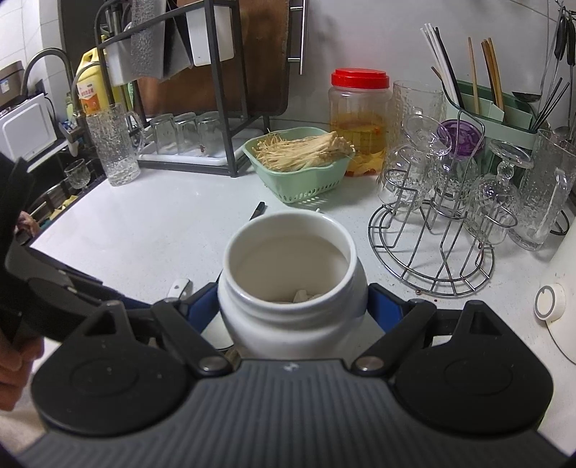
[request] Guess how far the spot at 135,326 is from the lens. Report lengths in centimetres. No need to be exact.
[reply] 8 cm
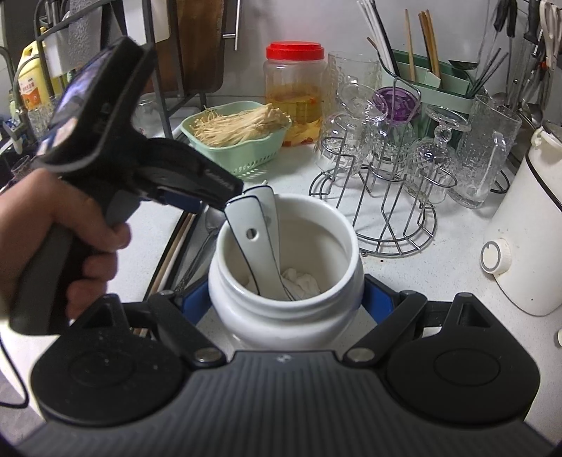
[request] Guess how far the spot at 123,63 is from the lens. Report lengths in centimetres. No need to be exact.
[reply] 11 cm
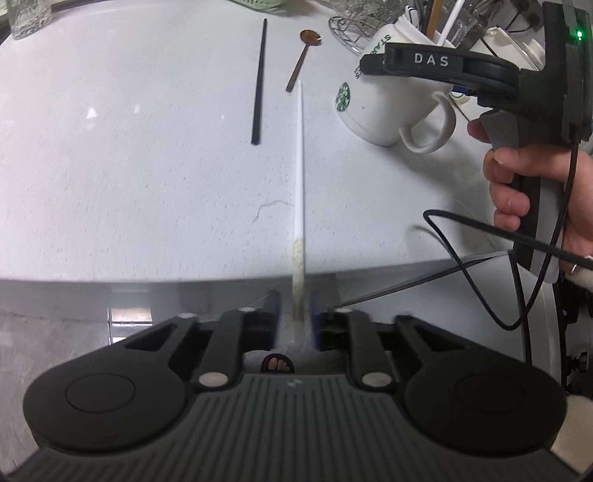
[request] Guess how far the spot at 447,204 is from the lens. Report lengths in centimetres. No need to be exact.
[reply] 28 cm
